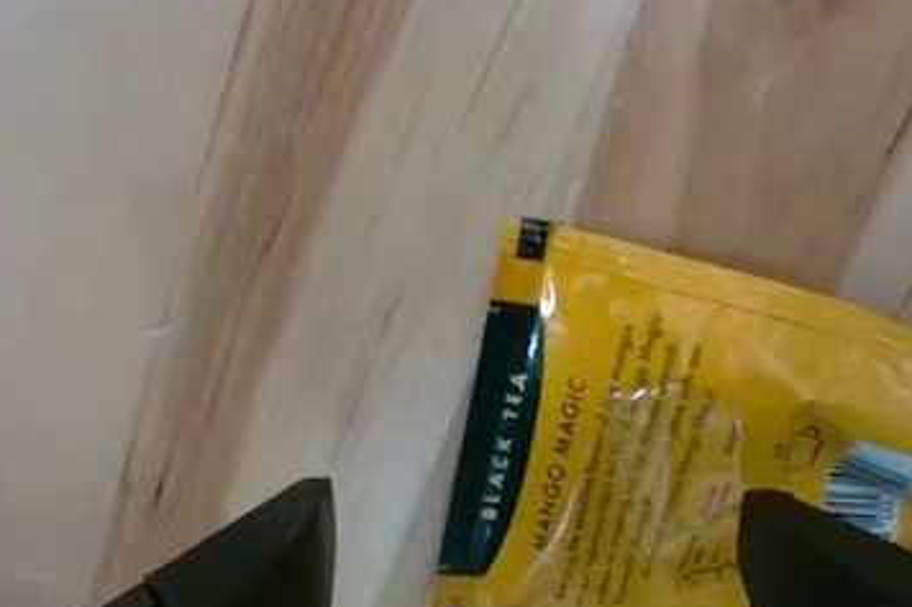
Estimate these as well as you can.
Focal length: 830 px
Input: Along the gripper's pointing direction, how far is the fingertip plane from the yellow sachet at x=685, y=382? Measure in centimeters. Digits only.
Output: 1.4
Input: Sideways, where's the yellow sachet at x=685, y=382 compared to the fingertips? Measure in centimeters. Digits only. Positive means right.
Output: +2.0
